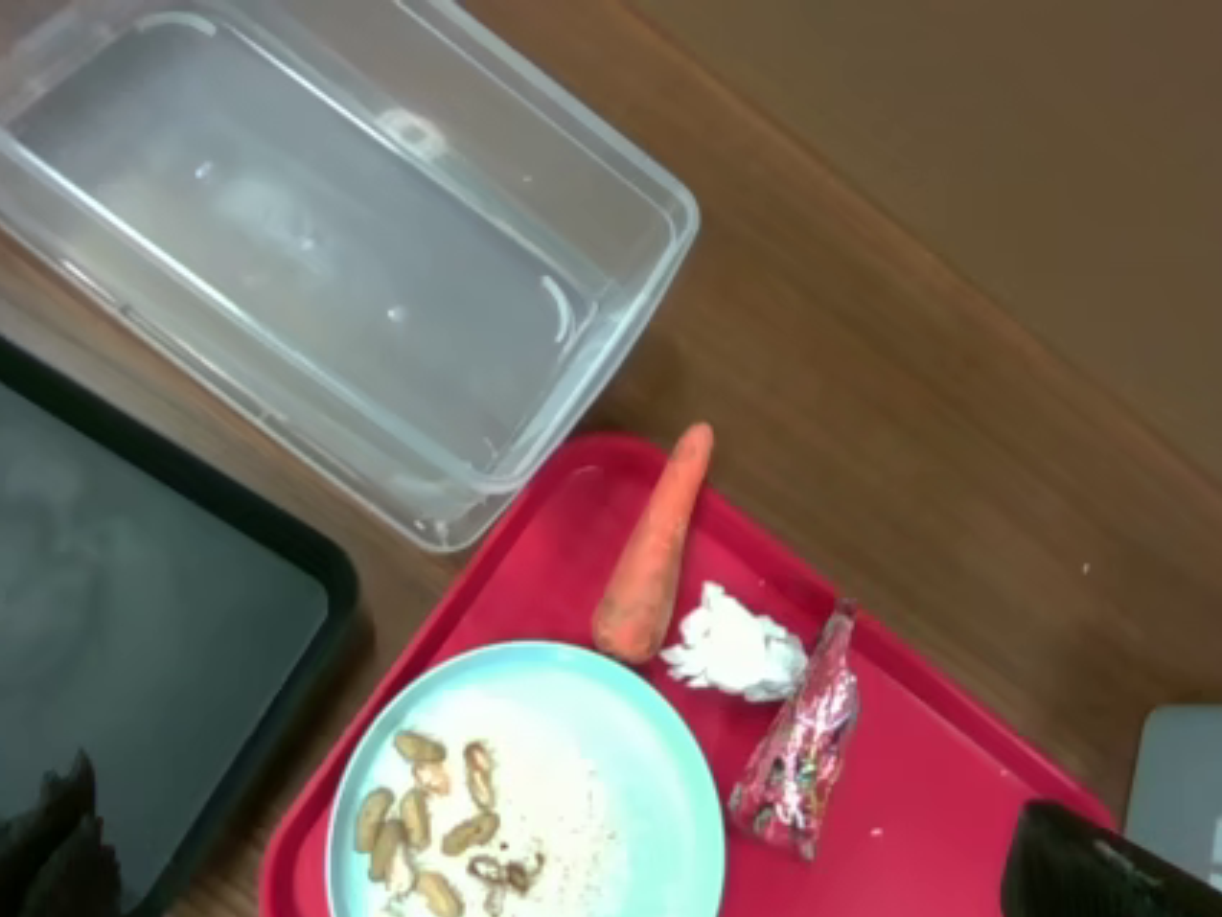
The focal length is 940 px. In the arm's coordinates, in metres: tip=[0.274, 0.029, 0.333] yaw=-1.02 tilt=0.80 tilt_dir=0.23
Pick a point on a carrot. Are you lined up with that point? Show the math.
Carrot: at (631, 619)
Going straight down, the gripper lands at: (315, 808)
Offset right in the picture ~ 0.139 m
Offset up in the picture ~ 0.088 m
Picture right, in the arm's axes = (cos(yaw), sin(yaw)) = (cos(-1.02), sin(-1.02)) = (0.523, -0.852)
Picture up, in the arm's axes = (-sin(yaw), cos(yaw)) = (0.852, 0.523)
Move = offset right * picture right + offset up * picture up = 0.139 * (0.523, -0.852) + 0.088 * (0.852, 0.523) = (0.148, -0.072) m
Goal = tip + move = (0.274, 0.029) + (0.148, -0.072) = (0.422, -0.043) m
Distance to move = sqrt(0.148**2 + (-0.072)**2) = 0.165 m
Lined up (within 0.02 m)? 0.165 >= 0.02, so no
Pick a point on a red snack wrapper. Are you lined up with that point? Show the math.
Red snack wrapper: at (792, 774)
Going straight down, the gripper lands at: (315, 808)
Offset right in the picture ~ 0.238 m
Offset up in the picture ~ 0.018 m
Picture right, in the arm's axes = (cos(yaw), sin(yaw)) = (cos(-1.02), sin(-1.02)) = (0.523, -0.852)
Picture up, in the arm's axes = (-sin(yaw), cos(yaw)) = (0.852, 0.523)
Move = offset right * picture right + offset up * picture up = 0.238 * (0.523, -0.852) + 0.018 * (0.852, 0.523) = (0.140, -0.193) m
Goal = tip + move = (0.274, 0.029) + (0.140, -0.193) = (0.414, -0.164) m
Distance to move = sqrt(0.140**2 + (-0.193)**2) = 0.238 m
Lined up (within 0.02 m)? 0.238 >= 0.02, so no
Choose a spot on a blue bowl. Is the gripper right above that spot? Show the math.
Blue bowl: at (599, 705)
Going straight down, the gripper lands at: (315, 808)
Offset right in the picture ~ 0.129 m
Offset up in the picture ~ 0.048 m
Picture right, in the arm's axes = (cos(yaw), sin(yaw)) = (cos(-1.02), sin(-1.02)) = (0.523, -0.852)
Picture up, in the arm's axes = (-sin(yaw), cos(yaw)) = (0.852, 0.523)
Move = offset right * picture right + offset up * picture up = 0.129 * (0.523, -0.852) + 0.048 * (0.852, 0.523) = (0.108, -0.085) m
Goal = tip + move = (0.274, 0.029) + (0.108, -0.085) = (0.382, -0.056) m
Distance to move = sqrt(0.108**2 + (-0.085)**2) = 0.137 m
Lined up (within 0.02 m)? 0.137 >= 0.02, so no
